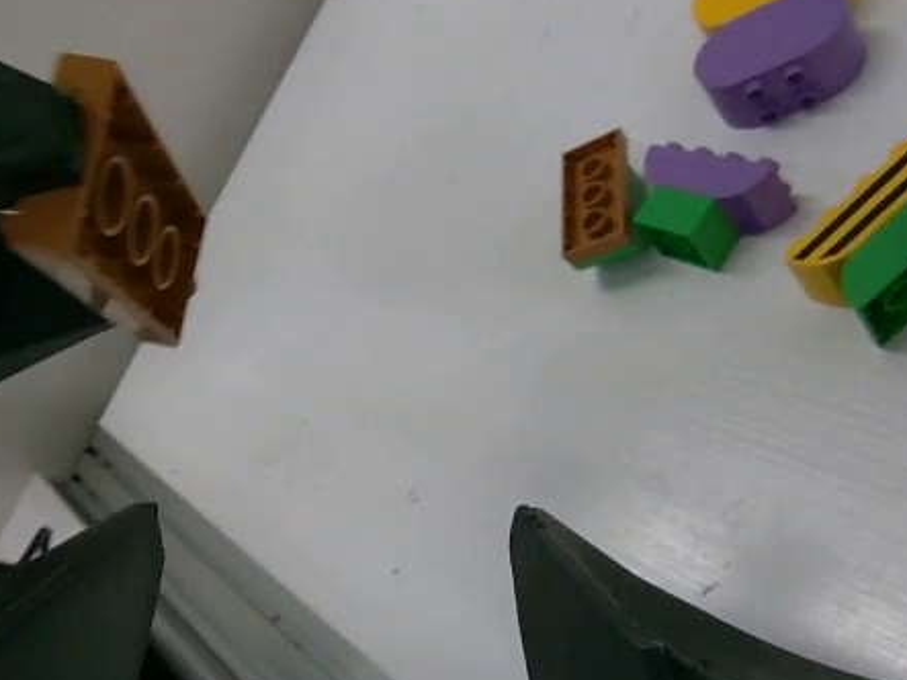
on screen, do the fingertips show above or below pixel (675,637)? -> Above.
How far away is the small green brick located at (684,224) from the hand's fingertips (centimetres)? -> 25.9 cm.
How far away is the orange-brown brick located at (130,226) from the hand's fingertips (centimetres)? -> 6.4 cm.
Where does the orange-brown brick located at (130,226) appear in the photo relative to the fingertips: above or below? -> Above.
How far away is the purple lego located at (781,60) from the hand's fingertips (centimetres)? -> 31.4 cm.
